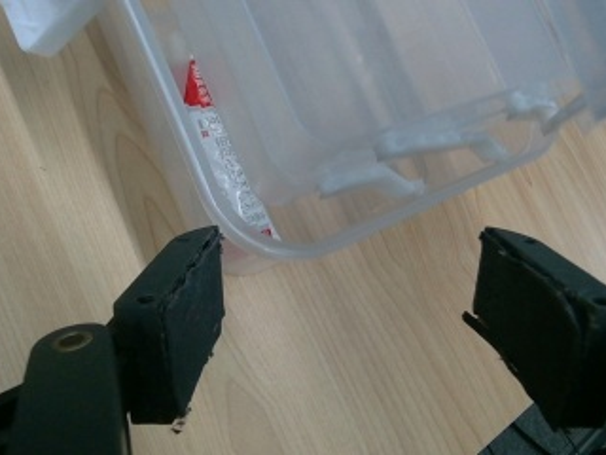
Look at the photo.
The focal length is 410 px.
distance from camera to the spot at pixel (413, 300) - 271 mm
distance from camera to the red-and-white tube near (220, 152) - 226 mm
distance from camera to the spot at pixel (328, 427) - 232 mm
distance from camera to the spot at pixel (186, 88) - 228 mm
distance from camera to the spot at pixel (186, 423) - 207 mm
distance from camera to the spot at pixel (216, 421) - 212 mm
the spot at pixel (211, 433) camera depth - 209 mm
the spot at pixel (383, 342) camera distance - 257 mm
